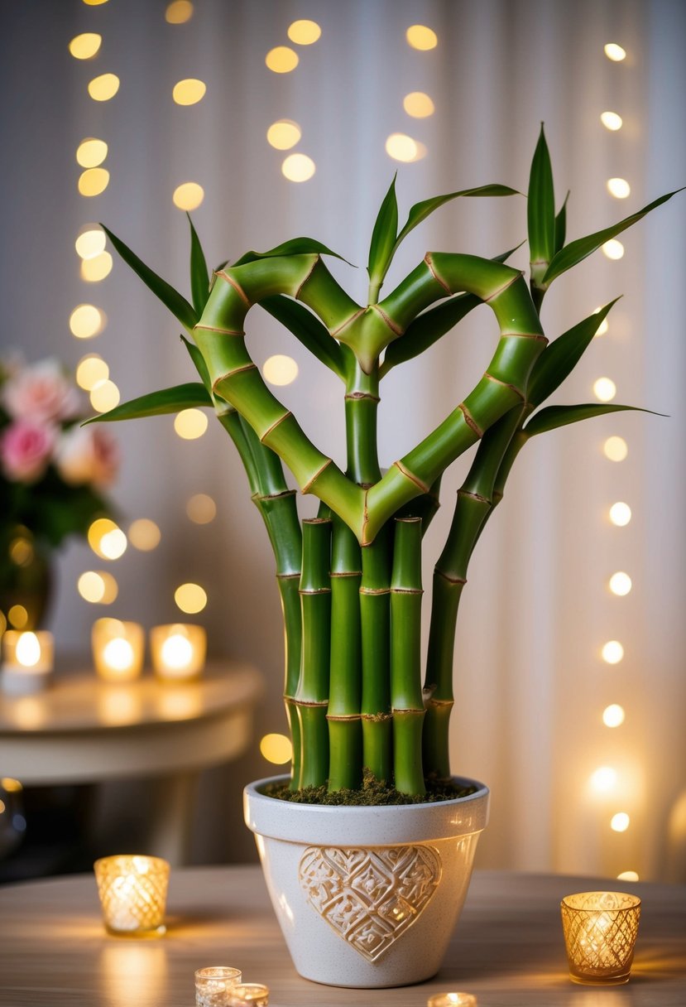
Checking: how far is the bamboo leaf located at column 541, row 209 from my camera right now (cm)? 92.8 cm.
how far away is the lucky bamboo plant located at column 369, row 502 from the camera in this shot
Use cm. 86.5 cm.
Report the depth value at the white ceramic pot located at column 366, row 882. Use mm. 848 mm.
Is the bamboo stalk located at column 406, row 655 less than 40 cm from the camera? No.
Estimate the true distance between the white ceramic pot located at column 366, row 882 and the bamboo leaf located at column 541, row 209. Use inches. 15.3 in.
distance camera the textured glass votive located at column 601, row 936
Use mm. 873 mm.
